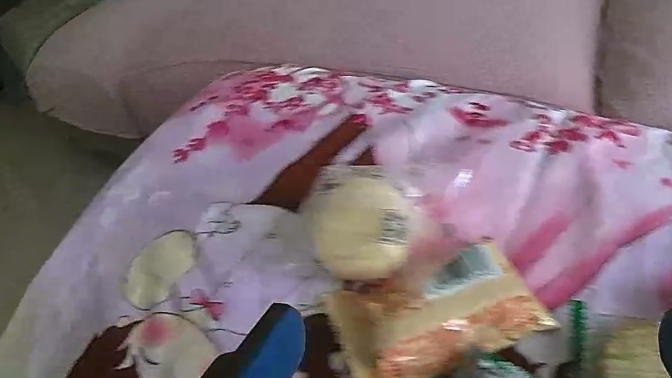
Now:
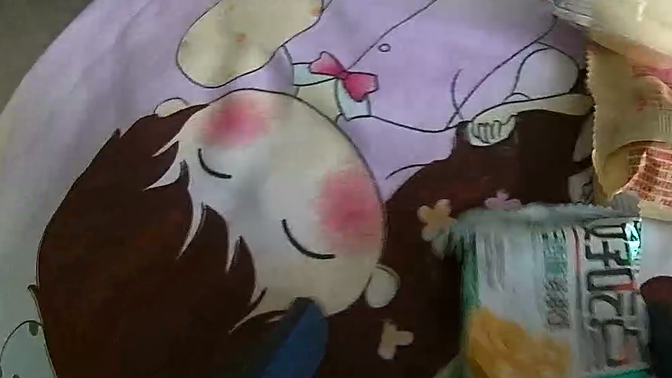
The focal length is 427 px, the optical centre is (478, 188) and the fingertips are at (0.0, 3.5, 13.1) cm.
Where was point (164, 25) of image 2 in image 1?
[114, 264]
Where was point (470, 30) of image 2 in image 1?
[276, 265]
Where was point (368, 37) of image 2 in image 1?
[219, 276]
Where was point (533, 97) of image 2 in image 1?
[312, 306]
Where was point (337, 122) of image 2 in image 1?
[206, 332]
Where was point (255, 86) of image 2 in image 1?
[164, 311]
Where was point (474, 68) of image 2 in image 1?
[276, 295]
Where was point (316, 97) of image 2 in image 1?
[194, 318]
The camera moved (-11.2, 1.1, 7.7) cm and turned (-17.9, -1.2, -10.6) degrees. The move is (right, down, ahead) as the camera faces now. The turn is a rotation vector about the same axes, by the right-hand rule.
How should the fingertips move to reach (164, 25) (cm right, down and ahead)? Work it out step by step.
Same point in image 1: (114, 264)
Lens distortion: too large to triangulate
Depth by eye ≈ 14.8 cm
Right of the camera ≈ -14.7 cm
Down from the camera ≈ -7.6 cm
From the fingertips = (right, down, depth) − fingertips = (-14.7, -7.6, 14.8) − (0.0, 3.5, 13.1) = (-14.7, -11.1, 1.7) cm
Is that point where the fingertips would close? no
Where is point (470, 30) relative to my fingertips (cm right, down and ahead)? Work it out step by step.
Same point in image 1: (276, 265)
Lens distortion: too large to triangulate
Depth by eye ≈ 15.5 cm
Right of the camera ≈ -0.3 cm
Down from the camera ≈ -6.0 cm
From the fingertips = (right, down, depth) − fingertips = (-0.3, -6.0, 15.5) − (0.0, 3.5, 13.1) = (-0.3, -9.5, 2.4) cm
Is that point where the fingertips would close? no
